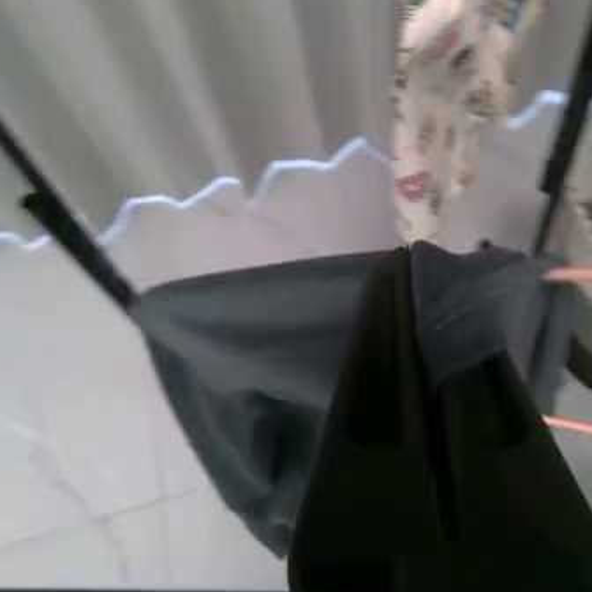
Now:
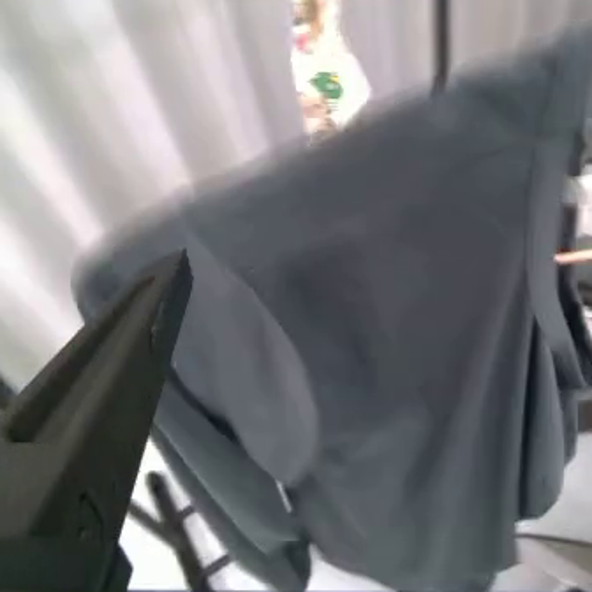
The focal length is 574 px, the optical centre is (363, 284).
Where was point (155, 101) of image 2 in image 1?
out of view
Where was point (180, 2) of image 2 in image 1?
out of view
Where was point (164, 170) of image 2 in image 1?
[274, 26]
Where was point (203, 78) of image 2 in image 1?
out of view
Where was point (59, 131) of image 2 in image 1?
out of view
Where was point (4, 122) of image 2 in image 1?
out of view
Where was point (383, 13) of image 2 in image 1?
out of view
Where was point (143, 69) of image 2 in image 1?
out of view
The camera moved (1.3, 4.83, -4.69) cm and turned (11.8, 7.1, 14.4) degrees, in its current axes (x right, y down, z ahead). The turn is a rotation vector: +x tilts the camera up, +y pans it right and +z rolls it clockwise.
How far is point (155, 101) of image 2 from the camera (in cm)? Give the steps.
In image 1: out of view, so can't triangulate
Depth by eye ≈ 119.5 cm
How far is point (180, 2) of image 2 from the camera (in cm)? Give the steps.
In image 1: out of view, so can't triangulate
Depth by eye ≈ 109.9 cm
